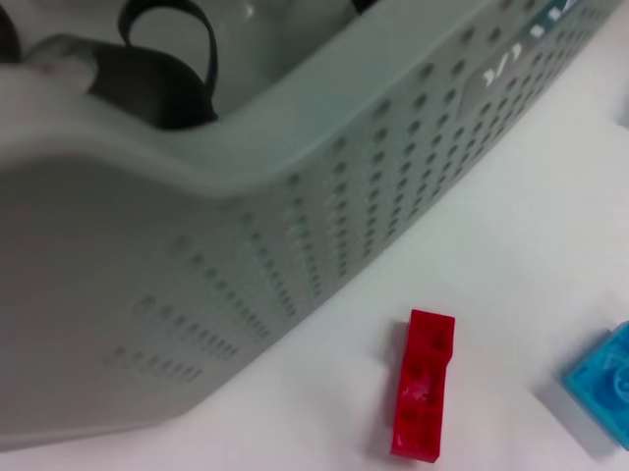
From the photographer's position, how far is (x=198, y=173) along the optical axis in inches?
2.56

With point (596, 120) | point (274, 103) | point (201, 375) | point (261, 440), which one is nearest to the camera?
point (274, 103)

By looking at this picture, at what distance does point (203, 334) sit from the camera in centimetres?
13.5

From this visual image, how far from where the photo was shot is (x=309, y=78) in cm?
7.4

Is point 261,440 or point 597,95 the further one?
point 597,95

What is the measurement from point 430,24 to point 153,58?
0.415 ft

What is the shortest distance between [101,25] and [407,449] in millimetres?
214

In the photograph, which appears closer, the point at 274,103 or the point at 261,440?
the point at 274,103

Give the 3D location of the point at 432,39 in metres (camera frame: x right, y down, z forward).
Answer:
(0.016, -0.025, 0.076)

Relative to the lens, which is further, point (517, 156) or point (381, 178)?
point (517, 156)

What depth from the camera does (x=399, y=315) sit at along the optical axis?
222mm

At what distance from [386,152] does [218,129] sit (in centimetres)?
5.9

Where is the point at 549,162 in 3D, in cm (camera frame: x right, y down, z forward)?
(9.5, -3.1, 23.8)

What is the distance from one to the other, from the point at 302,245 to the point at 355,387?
0.100 m

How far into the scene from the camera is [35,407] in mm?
103

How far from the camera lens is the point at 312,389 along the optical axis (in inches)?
8.51

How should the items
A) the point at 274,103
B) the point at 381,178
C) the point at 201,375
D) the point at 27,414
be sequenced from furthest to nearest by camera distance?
1. the point at 201,375
2. the point at 381,178
3. the point at 27,414
4. the point at 274,103

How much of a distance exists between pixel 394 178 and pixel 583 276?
0.118 meters

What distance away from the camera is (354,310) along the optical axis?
224mm

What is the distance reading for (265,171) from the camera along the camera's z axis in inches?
2.74

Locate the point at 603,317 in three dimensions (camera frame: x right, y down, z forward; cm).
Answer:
(10.7, 2.8, 21.9)

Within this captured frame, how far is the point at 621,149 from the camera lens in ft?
0.781

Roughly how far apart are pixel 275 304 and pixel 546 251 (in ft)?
0.393
